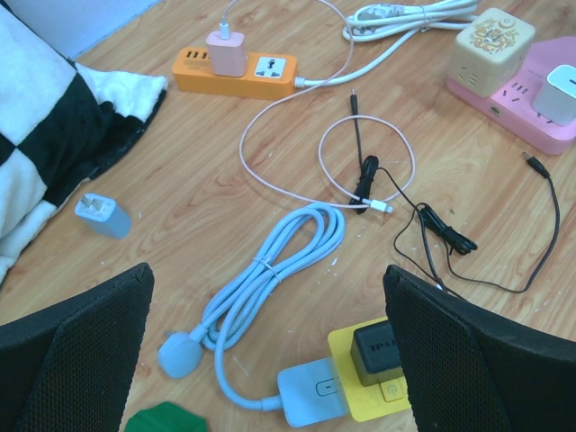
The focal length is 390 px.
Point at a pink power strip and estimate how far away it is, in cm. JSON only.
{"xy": [522, 90], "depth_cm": 41.3}
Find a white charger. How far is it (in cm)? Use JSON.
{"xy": [567, 93], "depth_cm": 35.7}
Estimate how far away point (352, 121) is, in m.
0.464
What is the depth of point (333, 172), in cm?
43.3
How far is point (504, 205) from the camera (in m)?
0.391
